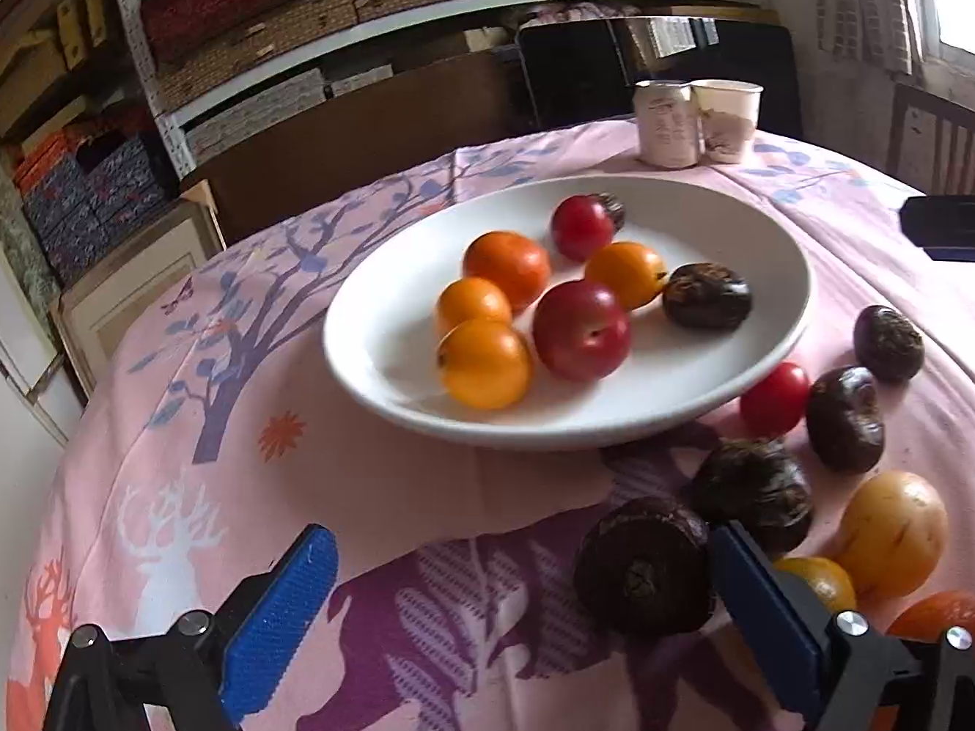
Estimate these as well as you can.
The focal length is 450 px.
After mirroring the image left-to-right, would the paper cup sit to the left or right of the orange at (483,359)?

left

Project the centers of the orange at (483,359) and the paper cup onto the image's horizontal axis. Which end of the resulting interval, left or right, comes from the paper cup?

right

Viewing this photo on a small screen that starts at the top and scrolls down, which of the paper cup or the orange at (483,359) comes into view last?

the orange

